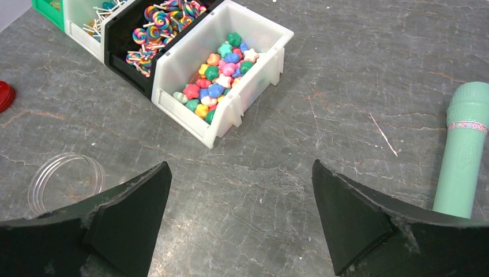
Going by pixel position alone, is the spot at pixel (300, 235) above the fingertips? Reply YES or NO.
NO
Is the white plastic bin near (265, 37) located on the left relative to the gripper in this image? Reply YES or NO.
NO
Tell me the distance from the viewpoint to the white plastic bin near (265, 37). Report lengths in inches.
Approx. 14.0 in
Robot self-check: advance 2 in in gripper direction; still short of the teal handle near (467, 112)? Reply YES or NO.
YES
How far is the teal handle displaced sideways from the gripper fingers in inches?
Right 10.7 in
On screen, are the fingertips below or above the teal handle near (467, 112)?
Below
